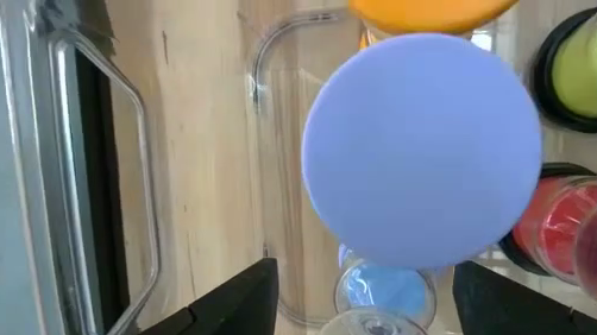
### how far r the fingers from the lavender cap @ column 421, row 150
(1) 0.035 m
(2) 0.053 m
2

